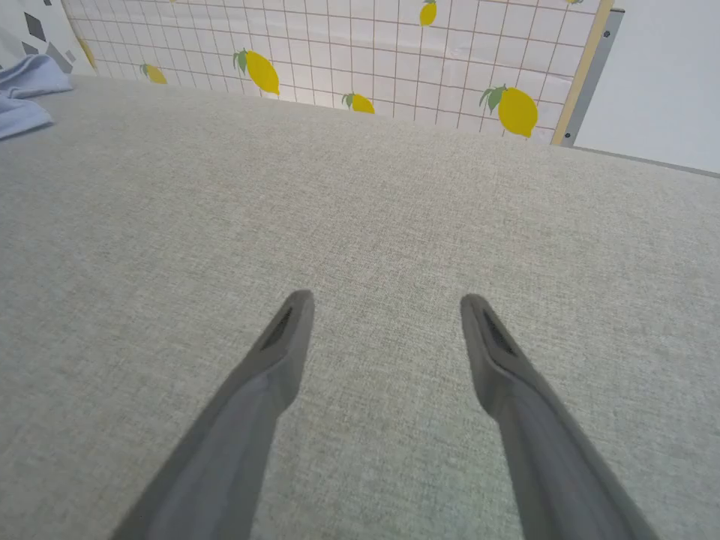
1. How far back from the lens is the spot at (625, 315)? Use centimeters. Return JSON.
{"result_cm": 15.5}
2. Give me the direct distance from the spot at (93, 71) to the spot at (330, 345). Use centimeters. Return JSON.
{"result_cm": 131.2}
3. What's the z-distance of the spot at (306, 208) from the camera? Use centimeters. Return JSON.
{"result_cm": 20.9}
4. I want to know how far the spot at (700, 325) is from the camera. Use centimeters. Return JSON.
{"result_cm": 15.2}
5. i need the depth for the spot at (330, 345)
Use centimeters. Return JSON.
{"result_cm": 14.6}
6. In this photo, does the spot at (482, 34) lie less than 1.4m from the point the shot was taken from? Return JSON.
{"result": true}
